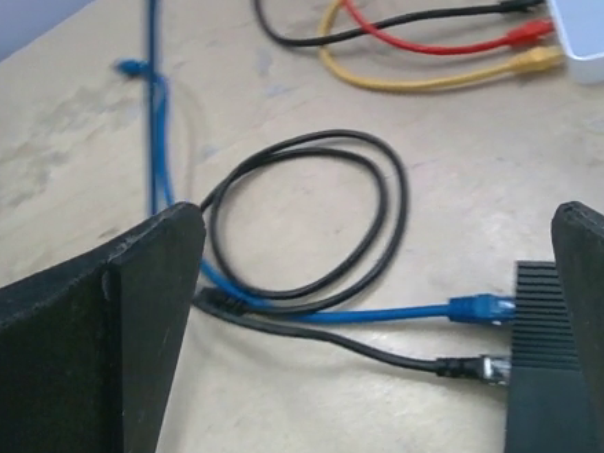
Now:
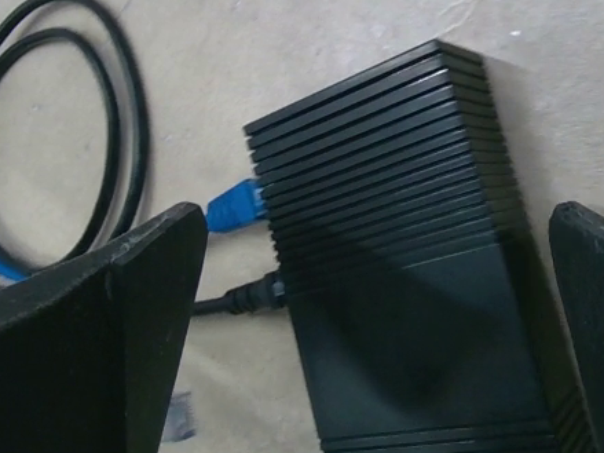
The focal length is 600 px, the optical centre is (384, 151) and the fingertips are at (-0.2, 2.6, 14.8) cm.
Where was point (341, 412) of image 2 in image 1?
[529, 446]
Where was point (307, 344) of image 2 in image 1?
[519, 406]
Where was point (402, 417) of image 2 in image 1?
out of view
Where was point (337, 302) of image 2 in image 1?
[553, 387]
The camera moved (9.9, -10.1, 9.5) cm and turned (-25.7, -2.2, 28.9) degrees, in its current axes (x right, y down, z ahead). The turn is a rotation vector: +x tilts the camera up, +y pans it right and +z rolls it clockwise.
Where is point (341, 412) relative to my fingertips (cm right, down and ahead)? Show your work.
In image 1: (529, 446)
Lens distortion: small
Without the rotation = (529, 446) rotated by (25.7, 2.2, -28.9) degrees = (593, 66)
Shift in y = 66 − 412 = -346 px
Pixels from centre = 66 − 151 = -85 px
Depth = (focal length × move down − pixels from centre × move ahead) ÷ shift = (600 × (-10.1) − (-85) × 9.5) ÷ (-346) = (-6060 − (-807.5)) ÷ (-346) = -5252.5 ÷ (-346) = 15.2 cm
Right of the camera = (x − centre x) × depth ÷ focal length = (341 − 384) × 15.2 ÷ 600 = -1.1 cm
Down from the camera = (y − centre y) × depth ÷ focal length = (412 − 151) × 15.2 ÷ 600 = 6.6 cm
From the fingertips = (right, down, depth) − fingertips = (-1.1, 6.6, 15.2) − (-0.2, 2.6, 14.8) = (-0.9, 4.0, 0.4) cm
If I closed now, would that point be between the fingertips? no
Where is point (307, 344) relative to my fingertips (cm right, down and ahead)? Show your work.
In image 1: (519, 406)
Lens distortion: small
Without the rotation = (519, 406) rotated by (25.7, 2.2, -28.9) degrees = (572, 38)
Shift in y = 38 − 344 = -306 px
Pixels from centre = 38 − 151 = -113 px
Depth = (focal length × move down − pixels from centre × move ahead) ÷ shift = (600 × (-10.1) − (-113) × 9.5) ÷ (-306) = (-6060 − (-1073.5)) ÷ (-306) = -4986.5 ÷ (-306) = 16.3 cm
Right of the camera = (x − centre x) × depth ÷ focal length = (307 − 384) × 16.3 ÷ 600 = -2.1 cm
Down from the camera = (y − centre y) × depth ÷ focal length = (344 − 151) × 16.3 ÷ 600 = 5.2 cm
From the fingertips = (right, down, depth) − fingertips = (-2.1, 5.2, 16.3) − (-0.2, 2.6, 14.8) = (-1.9, 2.6, 1.5) cm
If I closed now, would that point be between the fingertips? no
